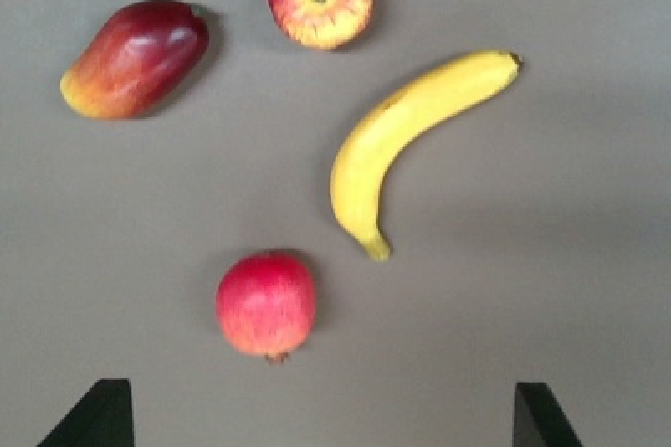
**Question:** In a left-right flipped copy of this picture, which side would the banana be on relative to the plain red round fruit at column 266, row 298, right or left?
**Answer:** left

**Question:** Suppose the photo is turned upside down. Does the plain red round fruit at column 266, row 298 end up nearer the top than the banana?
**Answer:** yes

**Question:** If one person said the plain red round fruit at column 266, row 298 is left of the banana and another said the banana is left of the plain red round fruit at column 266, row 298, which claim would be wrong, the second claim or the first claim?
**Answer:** the second claim

